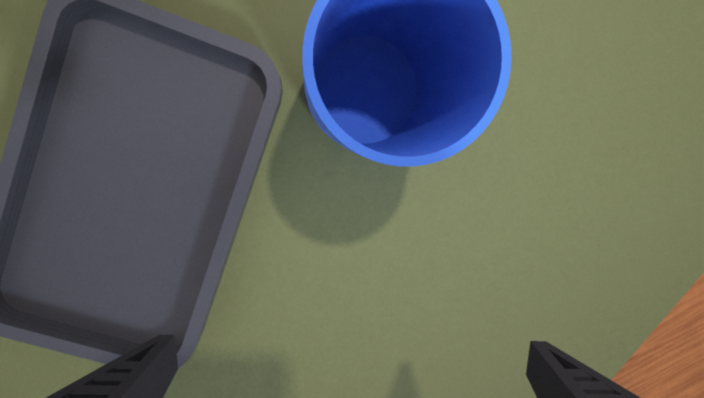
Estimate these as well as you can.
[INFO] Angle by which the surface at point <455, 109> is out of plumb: 1°
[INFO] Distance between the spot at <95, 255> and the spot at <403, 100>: 134 mm
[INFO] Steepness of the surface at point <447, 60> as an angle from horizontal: 88°
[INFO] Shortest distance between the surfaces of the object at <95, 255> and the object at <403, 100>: 9 mm
